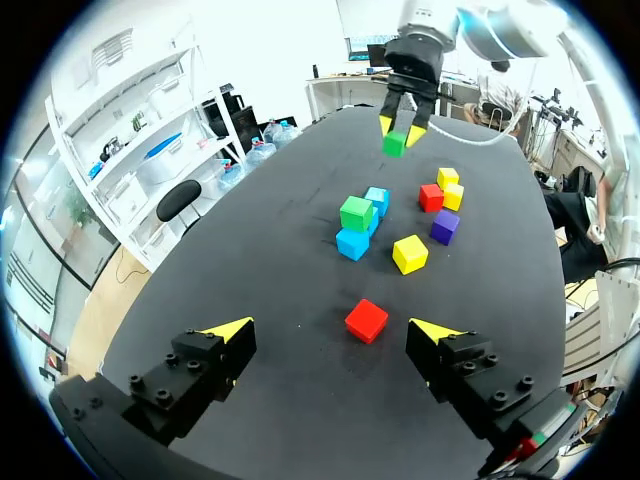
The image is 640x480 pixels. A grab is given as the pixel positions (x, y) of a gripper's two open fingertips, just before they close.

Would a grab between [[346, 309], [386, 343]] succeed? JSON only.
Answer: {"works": true}

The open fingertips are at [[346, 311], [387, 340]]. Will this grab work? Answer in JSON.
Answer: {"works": true}

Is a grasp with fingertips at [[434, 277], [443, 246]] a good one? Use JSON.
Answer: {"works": false, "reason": "misses"}

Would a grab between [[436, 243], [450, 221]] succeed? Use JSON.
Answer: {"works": true}

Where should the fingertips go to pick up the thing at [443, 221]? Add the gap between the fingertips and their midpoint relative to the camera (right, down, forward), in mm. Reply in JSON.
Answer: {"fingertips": [[419, 220], [468, 241]], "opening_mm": 77, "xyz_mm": [158, -19, 261]}

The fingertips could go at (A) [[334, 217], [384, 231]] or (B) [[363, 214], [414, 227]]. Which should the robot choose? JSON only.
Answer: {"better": "A", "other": "finger_hits_object"}

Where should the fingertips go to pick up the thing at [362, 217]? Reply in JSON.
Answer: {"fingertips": [[339, 219], [378, 229]]}

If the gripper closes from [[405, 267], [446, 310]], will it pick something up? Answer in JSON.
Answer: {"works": false, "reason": "finger_hits_object"}

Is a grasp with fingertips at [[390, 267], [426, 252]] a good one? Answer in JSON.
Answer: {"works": true}

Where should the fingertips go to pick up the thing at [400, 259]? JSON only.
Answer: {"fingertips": [[393, 241], [426, 279]]}

